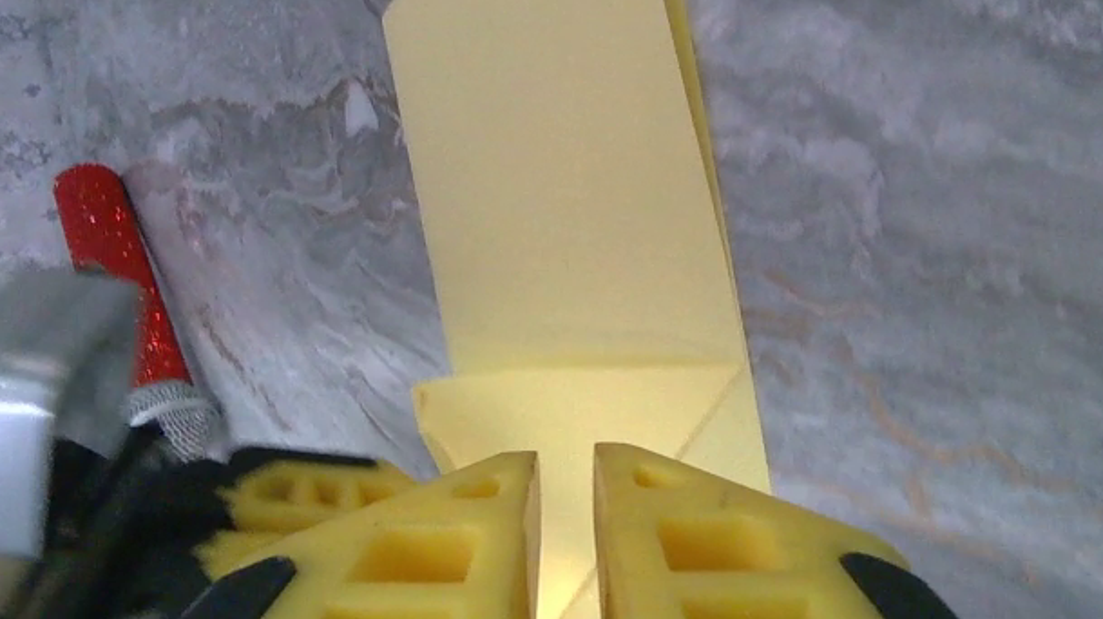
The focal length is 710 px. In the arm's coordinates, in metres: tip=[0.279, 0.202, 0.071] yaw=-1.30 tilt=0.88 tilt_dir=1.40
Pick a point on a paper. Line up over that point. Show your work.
Paper: at (547, 78)
Going straight down, the gripper lands at: (794, 376)
Offset right in the picture ≈ -0.062 m
Offset up in the picture ≈ 0.060 m
Picture right, in the arm's axes = (cos(yaw), sin(yaw)) = (cos(-1.30), sin(-1.30)) = (0.267, -0.964)
Picture up, in the arm's axes = (-sin(yaw), cos(yaw)) = (0.964, 0.267)
Move = offset right × picture right + offset up × picture up = -0.062 × (0.267, -0.964) + 0.060 × (0.964, 0.267) = (0.041, 0.076) m
Goal = tip + move = (0.279, 0.202) + (0.041, 0.076) = (0.320, 0.278) m
Distance to move = √(0.041² + 0.076²) = 0.086 m
Lined up to begin with (within 0.02 m)? 0.086 ≥ 0.02, so no
